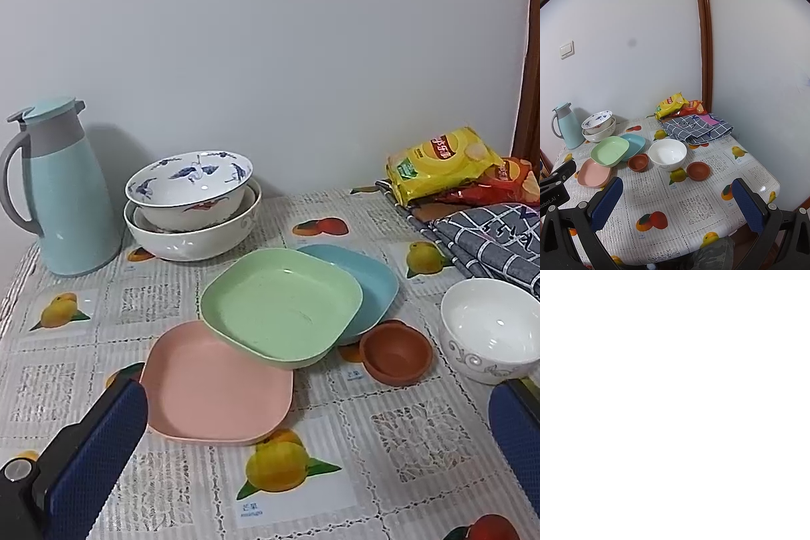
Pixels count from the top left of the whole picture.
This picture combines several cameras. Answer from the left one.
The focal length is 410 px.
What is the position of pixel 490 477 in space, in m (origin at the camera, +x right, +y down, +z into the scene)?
(0.182, 0.179, 0.279)

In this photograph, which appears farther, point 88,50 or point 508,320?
point 88,50

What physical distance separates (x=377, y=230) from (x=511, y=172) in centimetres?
27.0

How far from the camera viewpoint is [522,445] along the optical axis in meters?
0.081

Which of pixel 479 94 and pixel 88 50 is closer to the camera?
pixel 88 50

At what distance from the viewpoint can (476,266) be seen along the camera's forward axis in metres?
0.470

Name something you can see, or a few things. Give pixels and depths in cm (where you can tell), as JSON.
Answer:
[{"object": "blue-patterned bowl", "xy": [189, 188], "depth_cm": 62.6}, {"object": "pale blue thermos jug", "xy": [63, 190], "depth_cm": 48.6}, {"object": "green plate", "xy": [281, 308], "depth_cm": 42.2}, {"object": "larger white bowl", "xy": [192, 234], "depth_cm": 48.9}, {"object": "blue plate", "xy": [365, 278]}, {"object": "glossy white bowl", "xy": [498, 332], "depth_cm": 39.6}]

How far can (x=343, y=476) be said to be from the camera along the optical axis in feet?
0.998

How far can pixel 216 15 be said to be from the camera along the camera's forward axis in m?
0.526

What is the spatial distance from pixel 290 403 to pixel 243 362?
8.1 centimetres

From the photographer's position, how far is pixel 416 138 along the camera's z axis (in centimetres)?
70.3

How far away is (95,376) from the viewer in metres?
0.402

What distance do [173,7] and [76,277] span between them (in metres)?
0.414

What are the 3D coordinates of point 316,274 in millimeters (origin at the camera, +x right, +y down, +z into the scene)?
(50, 5, 435)

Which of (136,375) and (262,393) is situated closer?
(262,393)

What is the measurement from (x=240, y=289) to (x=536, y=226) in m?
0.433

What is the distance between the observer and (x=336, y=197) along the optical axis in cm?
68.9

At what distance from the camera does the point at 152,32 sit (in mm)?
521
